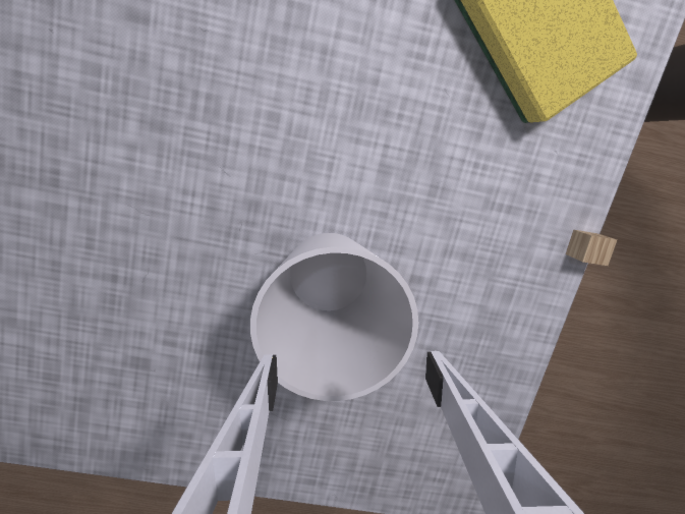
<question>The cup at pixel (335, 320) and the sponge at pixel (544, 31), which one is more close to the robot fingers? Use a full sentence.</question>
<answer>Comparing the cup at pixel (335, 320) with the sponge at pixel (544, 31), the fingertips are nearer to the cup.</answer>
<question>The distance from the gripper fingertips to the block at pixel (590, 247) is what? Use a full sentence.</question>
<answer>The block at pixel (590, 247) sits 21.2 cm from the gripper's fingertips.</answer>
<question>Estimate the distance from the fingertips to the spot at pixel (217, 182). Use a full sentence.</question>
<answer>The spot at pixel (217, 182) sits 16.7 cm from the gripper's fingertips.</answer>
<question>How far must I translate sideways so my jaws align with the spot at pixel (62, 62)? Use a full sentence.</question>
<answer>The left/right displacement of the spot at pixel (62, 62) relative to the tool tip is 16.8 cm to the left.</answer>
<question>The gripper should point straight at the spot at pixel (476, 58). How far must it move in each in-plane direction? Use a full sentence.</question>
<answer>The end effector points straight at the spot at pixel (476, 58) after shifting 8.9 cm to the right and 12.6 cm up.</answer>
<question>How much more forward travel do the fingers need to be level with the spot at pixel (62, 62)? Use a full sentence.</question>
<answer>Only counting the approach direction, the spot at pixel (62, 62) is forward of the fingertip plane by 13.9 cm.</answer>
